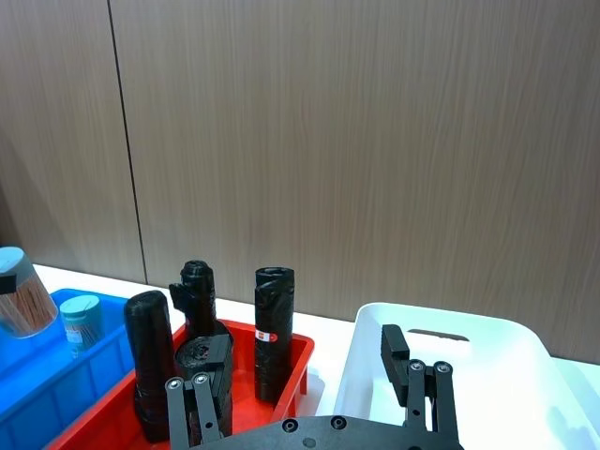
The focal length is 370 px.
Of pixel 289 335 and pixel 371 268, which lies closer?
pixel 289 335

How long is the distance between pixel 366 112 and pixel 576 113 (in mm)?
250

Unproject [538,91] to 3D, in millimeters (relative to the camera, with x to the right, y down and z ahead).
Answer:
(288, -161, 438)

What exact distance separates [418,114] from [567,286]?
31.4 cm

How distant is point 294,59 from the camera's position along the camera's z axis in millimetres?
525

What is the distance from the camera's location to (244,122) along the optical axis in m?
0.58

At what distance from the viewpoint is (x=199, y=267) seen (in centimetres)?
45.0

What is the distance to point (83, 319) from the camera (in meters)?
0.50

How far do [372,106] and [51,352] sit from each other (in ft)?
1.94

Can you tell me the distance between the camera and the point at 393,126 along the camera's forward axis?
0.51m

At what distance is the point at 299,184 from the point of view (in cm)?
58.5

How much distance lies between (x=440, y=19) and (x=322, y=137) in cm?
20.9

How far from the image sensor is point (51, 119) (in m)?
0.69

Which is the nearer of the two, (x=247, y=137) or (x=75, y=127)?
(x=247, y=137)

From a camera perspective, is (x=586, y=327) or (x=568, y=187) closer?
(x=568, y=187)

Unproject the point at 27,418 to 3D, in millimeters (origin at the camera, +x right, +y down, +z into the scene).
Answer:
(-269, 192, 364)

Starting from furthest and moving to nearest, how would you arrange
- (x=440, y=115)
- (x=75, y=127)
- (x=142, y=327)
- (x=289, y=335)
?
1. (x=75, y=127)
2. (x=440, y=115)
3. (x=289, y=335)
4. (x=142, y=327)

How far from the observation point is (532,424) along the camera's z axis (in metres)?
0.37

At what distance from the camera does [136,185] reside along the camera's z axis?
68.4 cm

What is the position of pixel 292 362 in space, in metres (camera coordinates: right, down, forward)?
(-0.007, 0.172, 0.463)

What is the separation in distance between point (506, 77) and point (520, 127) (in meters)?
0.06

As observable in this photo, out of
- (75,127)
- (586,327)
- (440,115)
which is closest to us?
(440,115)

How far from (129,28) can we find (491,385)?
2.419ft
